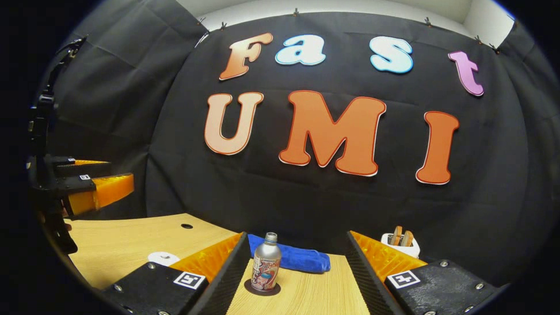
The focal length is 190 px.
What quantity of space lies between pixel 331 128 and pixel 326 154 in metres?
0.104

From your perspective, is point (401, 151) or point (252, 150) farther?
point (252, 150)

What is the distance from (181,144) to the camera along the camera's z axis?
821 millimetres

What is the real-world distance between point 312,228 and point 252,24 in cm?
122.0

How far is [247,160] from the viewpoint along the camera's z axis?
709 millimetres

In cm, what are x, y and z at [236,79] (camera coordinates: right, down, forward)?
(-20.9, -40.4, 76.4)

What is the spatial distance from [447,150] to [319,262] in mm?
633

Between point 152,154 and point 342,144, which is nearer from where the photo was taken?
point 342,144

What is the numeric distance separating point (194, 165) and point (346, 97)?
2.378 ft

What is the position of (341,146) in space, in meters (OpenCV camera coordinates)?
(0.208, -0.042, 0.597)

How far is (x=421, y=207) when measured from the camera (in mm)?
484

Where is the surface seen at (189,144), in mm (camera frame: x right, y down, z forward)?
(-440, -67, 808)

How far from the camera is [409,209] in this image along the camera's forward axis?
501 mm

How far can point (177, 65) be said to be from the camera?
86.3 centimetres

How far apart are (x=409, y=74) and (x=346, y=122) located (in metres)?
0.368

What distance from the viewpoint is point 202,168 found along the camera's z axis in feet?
2.550

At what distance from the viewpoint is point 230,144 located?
0.736 metres

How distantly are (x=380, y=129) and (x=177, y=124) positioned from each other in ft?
3.059

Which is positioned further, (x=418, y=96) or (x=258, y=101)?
(x=258, y=101)

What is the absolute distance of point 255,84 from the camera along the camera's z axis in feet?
2.390

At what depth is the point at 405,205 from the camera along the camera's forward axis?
508 mm
